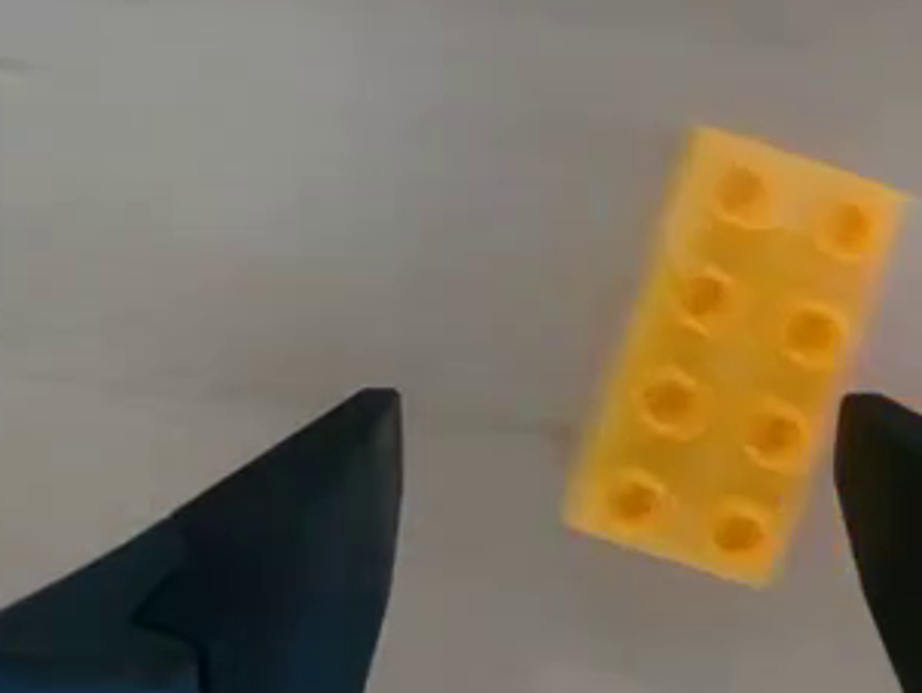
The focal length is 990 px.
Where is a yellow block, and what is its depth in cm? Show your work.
Location: (740, 392)
Endpoints: (665, 557), (802, 156)
Span in the image = √((802 - 665)² + (557 - 156)²) = 424 px
True span ≈ 6.5 cm
Depth = focal length × true span / span in the image = 990 × 6.5 / 424 = 15.2 cm
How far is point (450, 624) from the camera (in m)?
0.176
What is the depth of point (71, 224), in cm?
16.9
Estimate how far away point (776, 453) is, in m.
0.148
